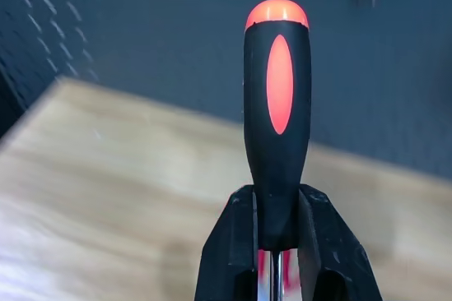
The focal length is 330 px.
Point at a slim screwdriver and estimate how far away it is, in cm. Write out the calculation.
Location: (276, 104)
Edge pixels: (247, 154), (305, 154)
Apparent size = 305 - 247 = 58 px
Real size: about 2.1 cm
Distance = focal length * real size / apparent size = 330 * 2.1 / 58 = 11.9 cm
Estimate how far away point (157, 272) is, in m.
0.259
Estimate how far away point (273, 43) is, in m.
0.110
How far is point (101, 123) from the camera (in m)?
0.337
